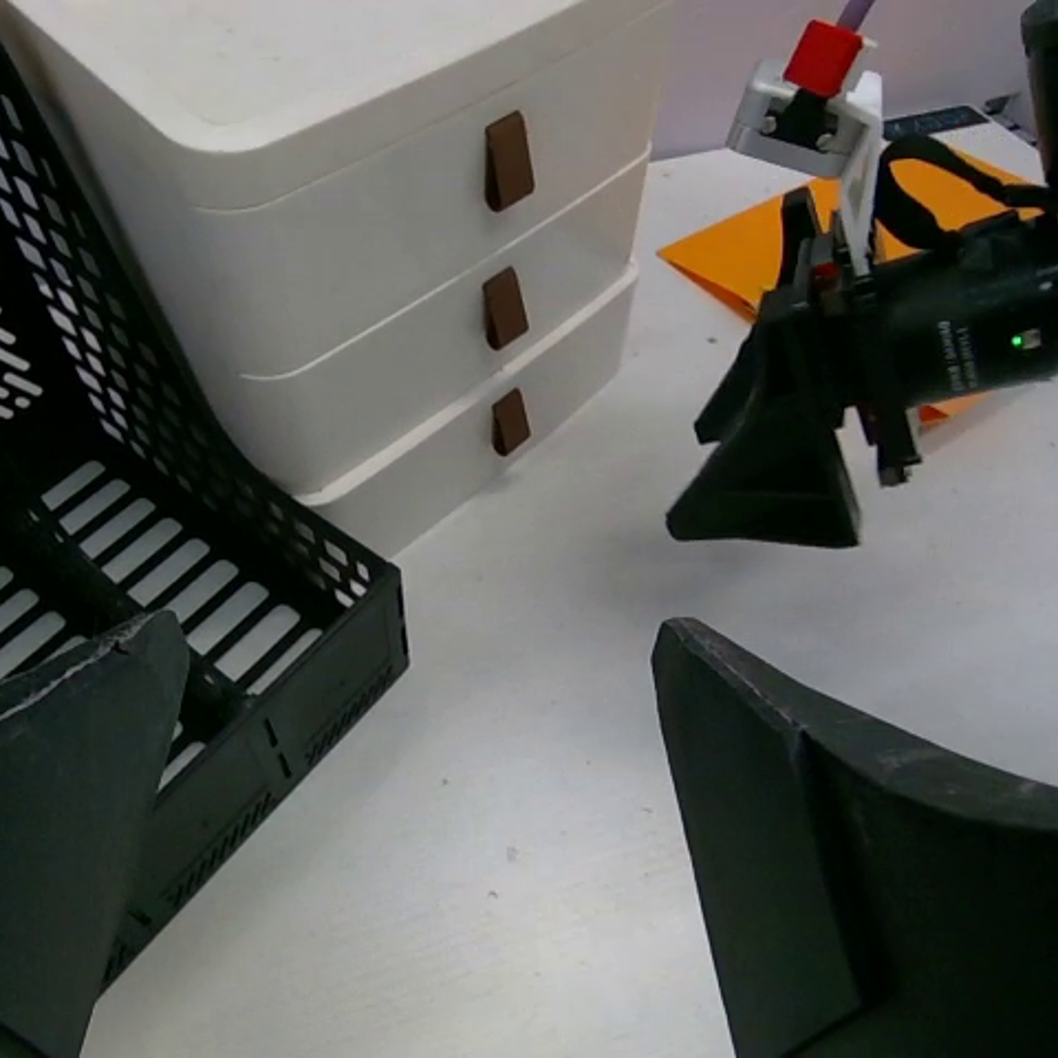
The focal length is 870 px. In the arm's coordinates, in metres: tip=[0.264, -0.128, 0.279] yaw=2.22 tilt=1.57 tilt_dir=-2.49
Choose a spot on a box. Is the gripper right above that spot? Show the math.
Box: at (375, 265)
Going straight down, the gripper lands at: (427, 986)
Gap right in the image ≈ -0.026 m
Gap up in the image ≈ 0.228 m
Image right, in the arm's axes = (cos(yaw), sin(yaw)) = (cos(2.22), sin(2.22)) = (-0.605, 0.797)
Image up, in the arm's axes = (-sin(yaw), cos(yaw)) = (-0.797, -0.605)
Move = gap right · image right + gap up · image up = -0.026 · (-0.605, 0.797) + 0.228 · (-0.797, -0.605) = (-0.166, -0.159) m
New position = tip + move = (0.264, -0.128) + (-0.166, -0.159) = (0.098, -0.287) m
Distance to move = √((-0.166)² + (-0.159)²) = 0.230 m
Lined up (within 0.02 m)? 0.230 ≥ 0.02, so no
